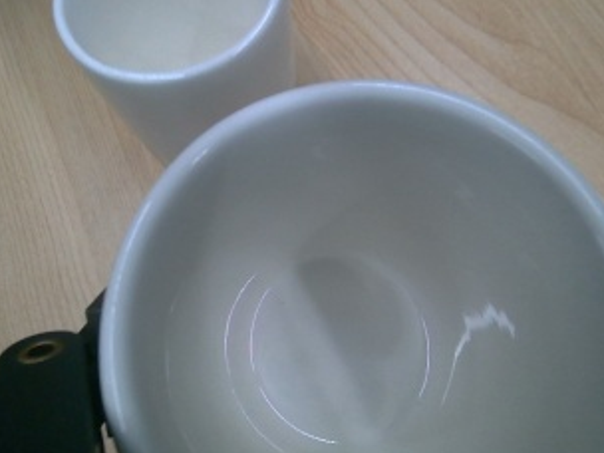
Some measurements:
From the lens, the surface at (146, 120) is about 11.9 centimetres away.
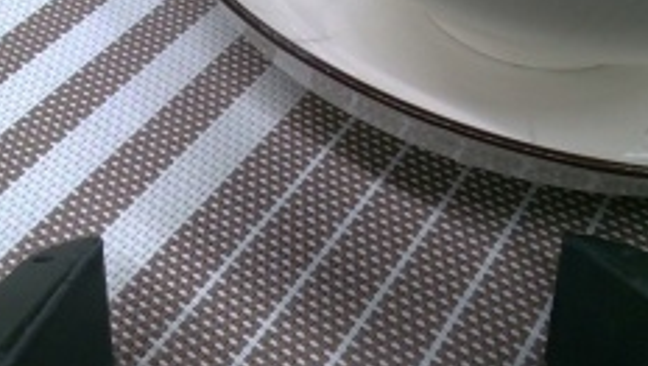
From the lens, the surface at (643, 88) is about 13.7 centimetres away.
